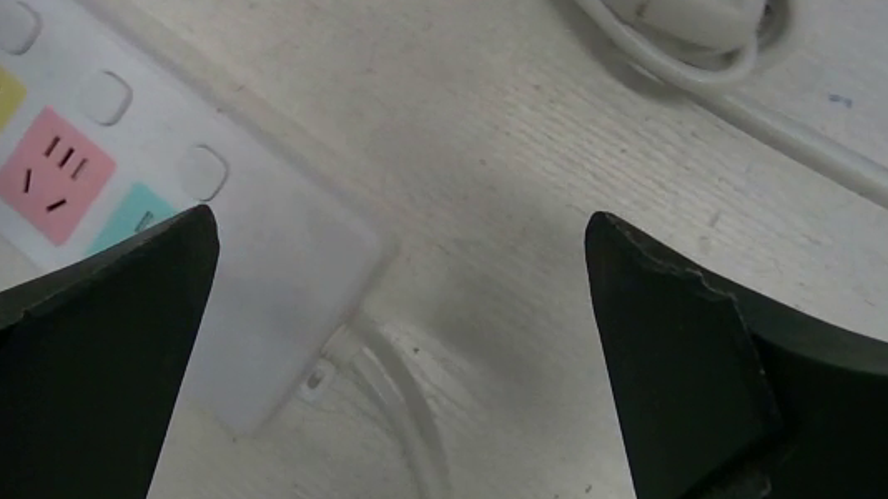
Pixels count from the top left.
Operator: Should you shift left or right to be lined up with the white power strip at (50, 127)?
Robot: Left.
Operator: How far must you still advance to be level with the white power strip at (50, 127)?
Robot: 5.9 cm.
